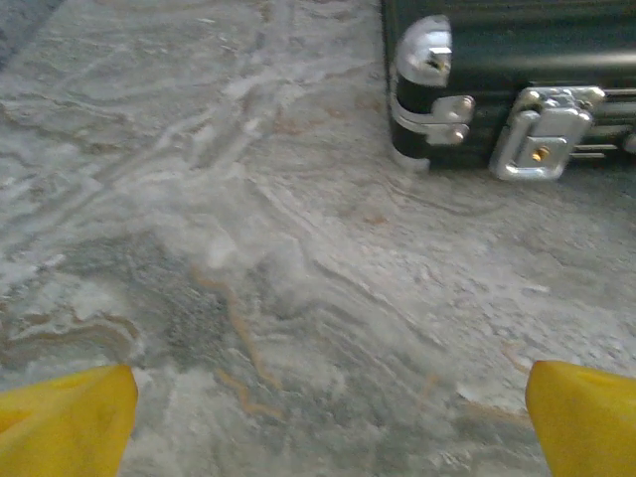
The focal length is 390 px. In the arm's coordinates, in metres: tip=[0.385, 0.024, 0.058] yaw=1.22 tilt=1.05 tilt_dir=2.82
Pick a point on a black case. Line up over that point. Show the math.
Black case: pixel (518, 88)
Going straight down, the gripper lands at: (336, 418)
Offset right in the image ≈ 0.064 m
Offset up in the image ≈ 0.088 m
Image right, in the arm's axes = (cos(yaw), sin(yaw)) = (cos(1.22), sin(1.22)) = (0.344, 0.939)
Image up, in the arm's axes = (-sin(yaw), cos(yaw)) = (-0.939, 0.344)
Move = offset right × image right + offset up × image up = 0.064 × (0.344, 0.939) + 0.088 × (-0.939, 0.344) = (-0.061, 0.090) m
Goal = tip + move = (0.385, 0.024) + (-0.061, 0.090) = (0.324, 0.114) m
Length of the move = √((-0.061)² + 0.090²) = 0.109 m
Lined up to begin with (within 0.02 m)? 0.109 ≥ 0.02, so no
